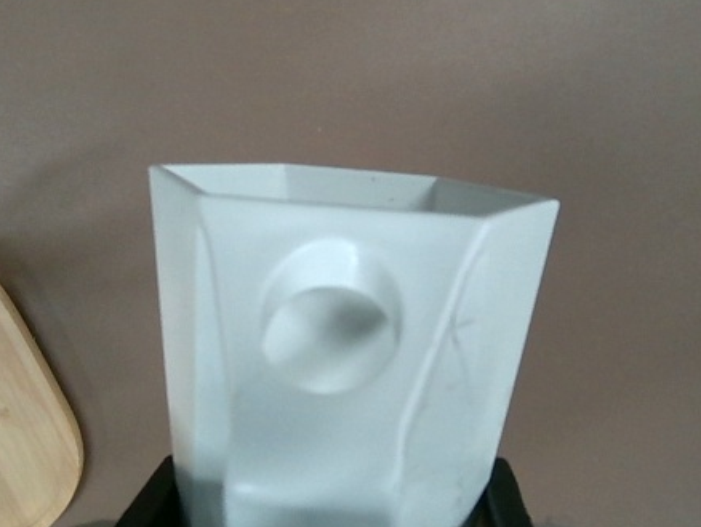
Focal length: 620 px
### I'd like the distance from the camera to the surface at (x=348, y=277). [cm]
Around 11.4 centimetres.

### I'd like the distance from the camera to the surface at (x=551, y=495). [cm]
Around 48.7 centimetres.

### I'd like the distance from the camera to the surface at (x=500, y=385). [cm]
Around 13.3 centimetres.

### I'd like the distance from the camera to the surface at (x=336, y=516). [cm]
Around 12.6 centimetres.

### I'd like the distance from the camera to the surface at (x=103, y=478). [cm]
Around 42.7 centimetres.

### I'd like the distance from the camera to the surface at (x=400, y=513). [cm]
Around 12.8 centimetres.

